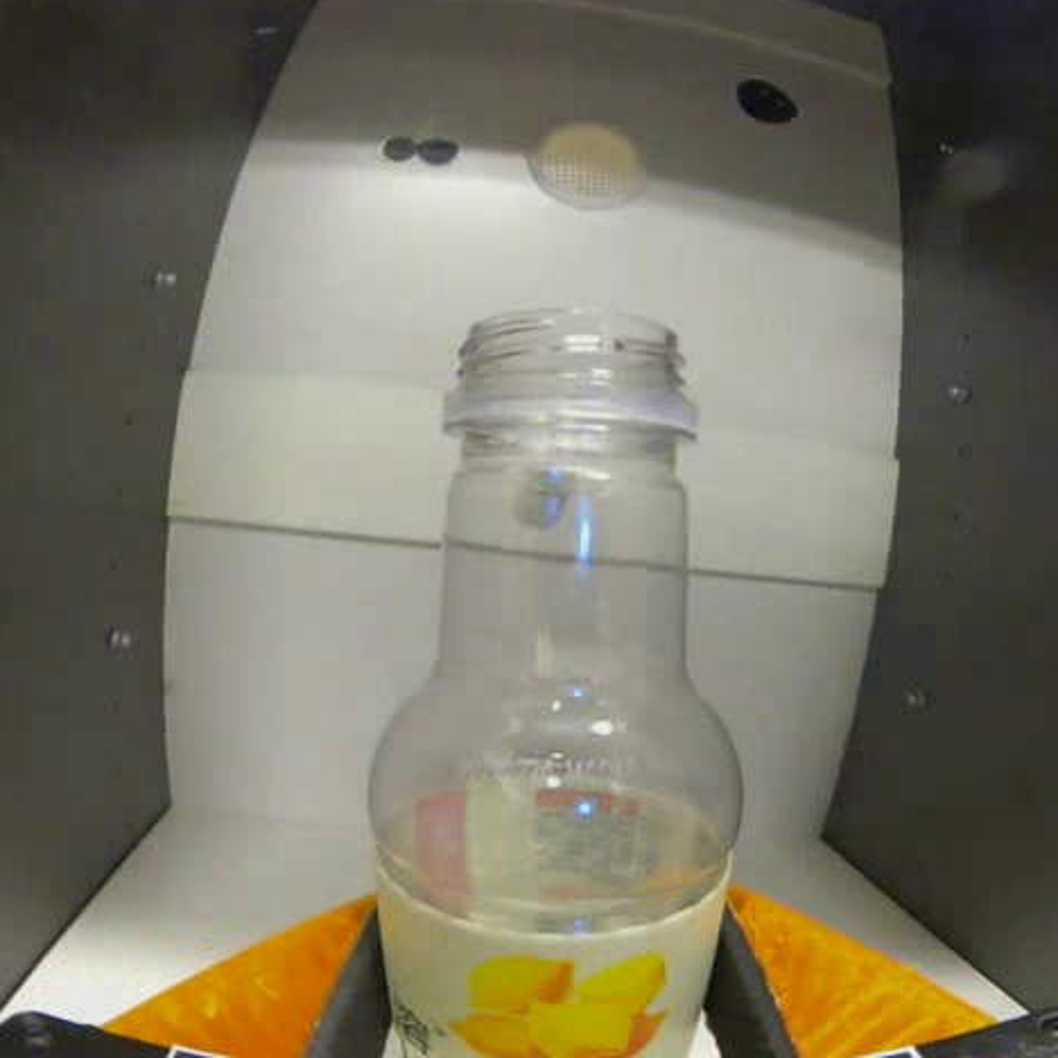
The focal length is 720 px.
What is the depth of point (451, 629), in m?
0.098
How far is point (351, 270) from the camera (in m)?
0.238
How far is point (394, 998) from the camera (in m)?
0.094
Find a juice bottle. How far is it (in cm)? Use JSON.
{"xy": [554, 842], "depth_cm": 8.2}
